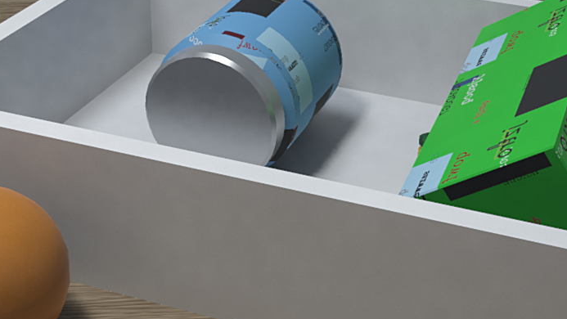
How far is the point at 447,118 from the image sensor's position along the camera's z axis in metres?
0.550

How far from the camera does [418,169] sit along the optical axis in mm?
515

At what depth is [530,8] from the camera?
2.030 ft

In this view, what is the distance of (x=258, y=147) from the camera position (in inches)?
22.61

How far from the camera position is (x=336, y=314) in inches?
18.79

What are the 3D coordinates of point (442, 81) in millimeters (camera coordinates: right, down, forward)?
(97, -48, 685)

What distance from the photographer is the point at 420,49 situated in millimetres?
681

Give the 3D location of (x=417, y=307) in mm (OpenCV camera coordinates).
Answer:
(55, 60, 460)

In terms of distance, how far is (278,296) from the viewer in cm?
48.5

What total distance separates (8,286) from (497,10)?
13.49 inches

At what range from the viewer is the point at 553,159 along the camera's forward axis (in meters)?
0.457

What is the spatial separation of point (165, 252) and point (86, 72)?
0.212 m

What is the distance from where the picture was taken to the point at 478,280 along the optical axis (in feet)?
1.454

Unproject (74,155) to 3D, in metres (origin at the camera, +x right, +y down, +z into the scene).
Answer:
(-0.091, -0.002, 0.491)

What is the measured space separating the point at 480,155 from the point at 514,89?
5.8cm

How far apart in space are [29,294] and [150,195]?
0.231ft

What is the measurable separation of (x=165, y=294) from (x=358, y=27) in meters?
0.250
